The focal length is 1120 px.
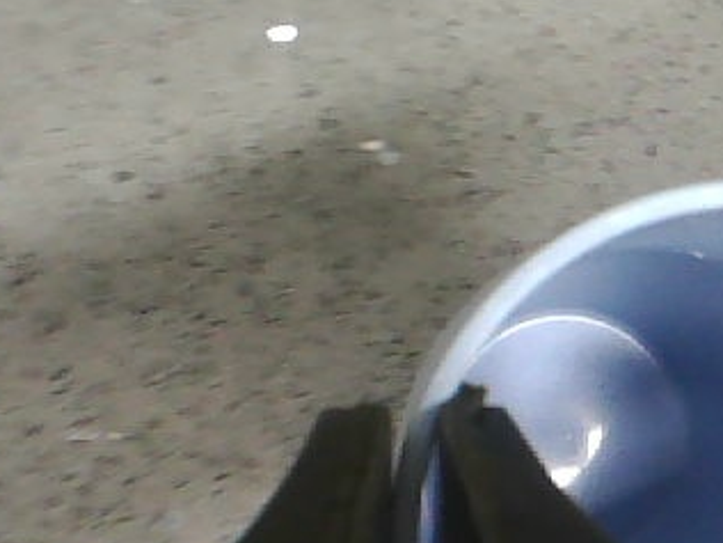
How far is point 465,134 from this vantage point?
274mm

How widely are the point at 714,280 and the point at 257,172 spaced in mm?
130

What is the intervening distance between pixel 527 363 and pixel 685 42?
136 mm

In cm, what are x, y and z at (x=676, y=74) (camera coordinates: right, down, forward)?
(8.1, -5.1, 28.6)

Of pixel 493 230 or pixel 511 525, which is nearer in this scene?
pixel 511 525

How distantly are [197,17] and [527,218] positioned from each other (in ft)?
0.30

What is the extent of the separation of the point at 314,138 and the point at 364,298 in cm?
4.0

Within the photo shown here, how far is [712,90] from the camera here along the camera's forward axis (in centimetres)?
28.7

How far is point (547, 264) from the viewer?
0.381ft

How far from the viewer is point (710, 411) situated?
0.584ft

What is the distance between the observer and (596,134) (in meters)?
0.28

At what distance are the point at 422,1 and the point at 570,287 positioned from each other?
122mm

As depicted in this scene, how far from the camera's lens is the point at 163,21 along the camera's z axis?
26.3cm

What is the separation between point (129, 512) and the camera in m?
0.25

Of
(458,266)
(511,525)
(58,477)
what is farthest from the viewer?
(458,266)

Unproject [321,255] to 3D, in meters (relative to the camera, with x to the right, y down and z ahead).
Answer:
(-0.009, -0.004, 0.264)

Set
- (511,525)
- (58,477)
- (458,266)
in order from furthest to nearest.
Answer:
1. (458,266)
2. (58,477)
3. (511,525)

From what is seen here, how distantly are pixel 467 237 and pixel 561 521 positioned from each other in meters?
0.18

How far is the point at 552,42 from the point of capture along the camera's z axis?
0.920 ft

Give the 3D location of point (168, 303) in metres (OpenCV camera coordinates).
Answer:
(-0.043, 0.007, 0.256)

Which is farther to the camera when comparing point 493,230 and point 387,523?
point 493,230

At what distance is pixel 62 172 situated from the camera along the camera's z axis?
0.837 ft

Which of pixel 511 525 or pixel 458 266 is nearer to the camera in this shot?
pixel 511 525
